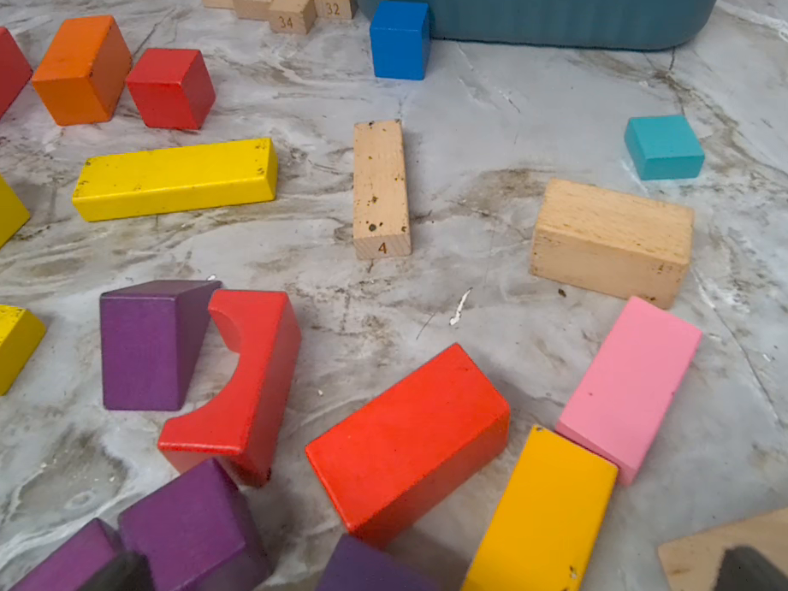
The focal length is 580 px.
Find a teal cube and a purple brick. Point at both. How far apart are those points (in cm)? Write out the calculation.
Teal cube: pixel (663, 143), depth ≈ 27.7 cm
Purple brick: pixel (155, 317), depth ≈ 21.3 cm
Difference in the image plane ≈ 22.4 cm
Depth difference = 27.7 - 21.3 = 6.4 cm
Distance = √(difference in the image plane² + depth difference²) = √(22.4² + 6.4²) = 23.3 cm
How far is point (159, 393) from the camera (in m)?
0.22
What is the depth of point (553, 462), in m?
0.18
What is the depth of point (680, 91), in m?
0.33
